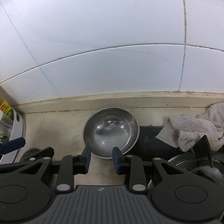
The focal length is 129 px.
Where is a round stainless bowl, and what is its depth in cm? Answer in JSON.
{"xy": [111, 132], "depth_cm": 28.2}
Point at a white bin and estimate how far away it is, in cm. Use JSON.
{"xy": [17, 128], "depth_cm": 36.6}
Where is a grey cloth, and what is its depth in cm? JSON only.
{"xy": [203, 125], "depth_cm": 18.6}
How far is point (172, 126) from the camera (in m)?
0.234
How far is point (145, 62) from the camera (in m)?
0.229
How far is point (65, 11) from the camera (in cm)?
16.1
